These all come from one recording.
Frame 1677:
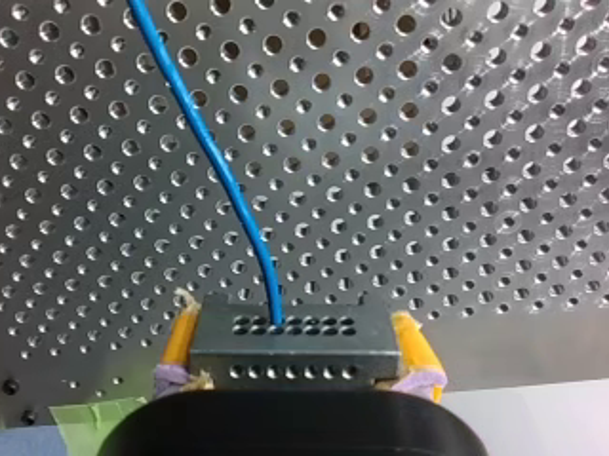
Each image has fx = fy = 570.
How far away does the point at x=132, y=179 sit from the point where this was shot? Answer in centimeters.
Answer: About 29.6 centimeters.
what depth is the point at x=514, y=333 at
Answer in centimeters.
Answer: About 34.8 centimeters.
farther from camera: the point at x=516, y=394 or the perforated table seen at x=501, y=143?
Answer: The point at x=516, y=394.
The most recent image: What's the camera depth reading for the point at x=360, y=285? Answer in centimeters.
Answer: About 33.3 centimeters.
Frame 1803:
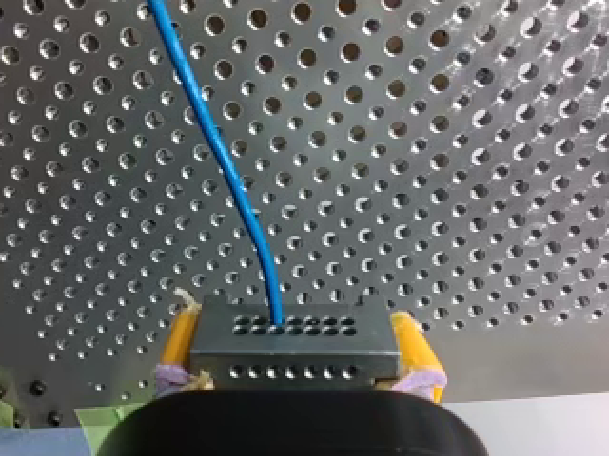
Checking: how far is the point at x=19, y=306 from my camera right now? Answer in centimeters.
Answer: About 34.7 centimeters.
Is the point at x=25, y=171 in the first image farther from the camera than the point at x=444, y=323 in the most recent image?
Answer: No.
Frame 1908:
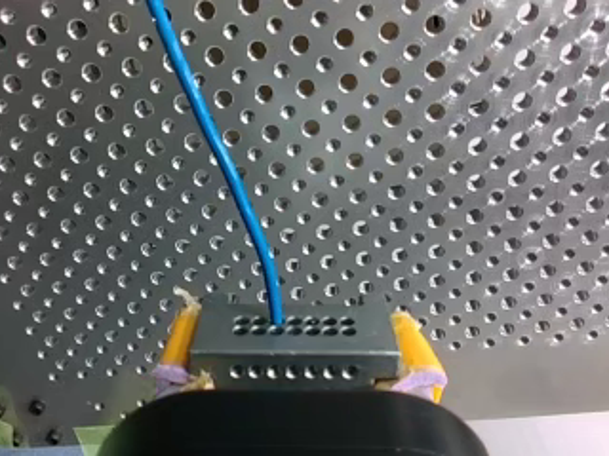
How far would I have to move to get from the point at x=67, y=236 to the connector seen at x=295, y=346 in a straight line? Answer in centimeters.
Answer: About 24.1 centimeters.
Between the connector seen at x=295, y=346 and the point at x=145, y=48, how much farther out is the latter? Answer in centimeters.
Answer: About 15.0 centimeters.
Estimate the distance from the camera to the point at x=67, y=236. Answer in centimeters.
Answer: About 31.5 centimeters.
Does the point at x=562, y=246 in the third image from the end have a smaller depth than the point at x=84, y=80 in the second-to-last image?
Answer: No.
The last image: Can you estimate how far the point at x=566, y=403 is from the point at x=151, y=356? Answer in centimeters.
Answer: About 26.5 centimeters.
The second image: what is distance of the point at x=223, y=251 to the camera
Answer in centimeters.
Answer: About 32.6 centimeters.
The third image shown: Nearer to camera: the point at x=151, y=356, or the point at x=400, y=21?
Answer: The point at x=400, y=21.
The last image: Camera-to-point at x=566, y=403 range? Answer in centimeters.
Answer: About 36.7 centimeters.
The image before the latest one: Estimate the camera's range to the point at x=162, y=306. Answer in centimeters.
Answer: About 34.3 centimeters.
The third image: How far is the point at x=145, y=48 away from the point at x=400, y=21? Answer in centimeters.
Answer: About 11.5 centimeters.
